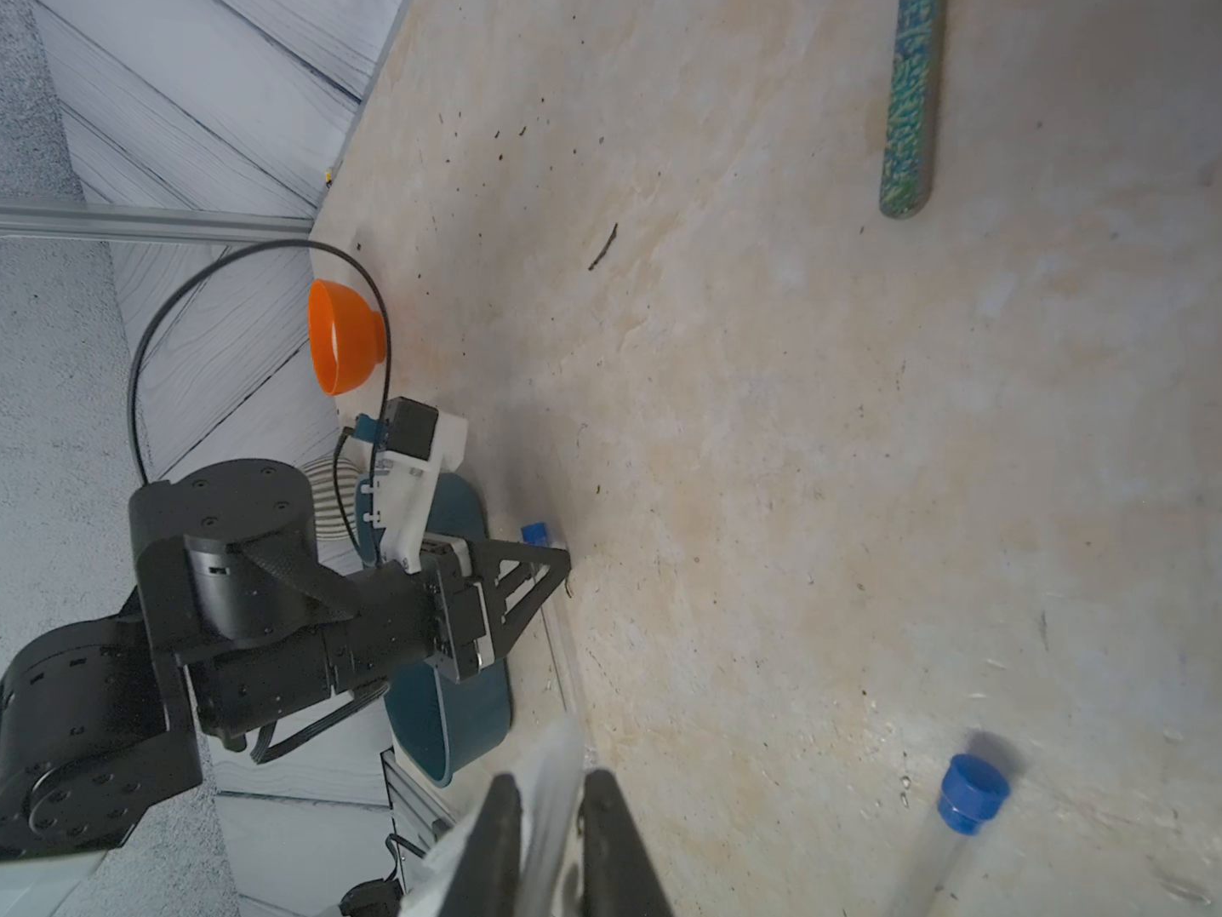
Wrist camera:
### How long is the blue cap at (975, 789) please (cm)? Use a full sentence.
Measured along its longest side, the blue cap at (975, 789) is about 2.4 cm.

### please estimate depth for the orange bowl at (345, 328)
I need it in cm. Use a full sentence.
The camera sees the orange bowl at (345, 328) at a depth of 54.2 cm.

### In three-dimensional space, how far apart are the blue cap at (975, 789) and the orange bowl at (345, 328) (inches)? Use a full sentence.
The direct distance between the blue cap at (975, 789) and the orange bowl at (345, 328) works out to 21.0 in.

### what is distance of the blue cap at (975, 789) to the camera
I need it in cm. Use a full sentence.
The z-distance from the camera to the blue cap at (975, 789) is 18.3 cm.

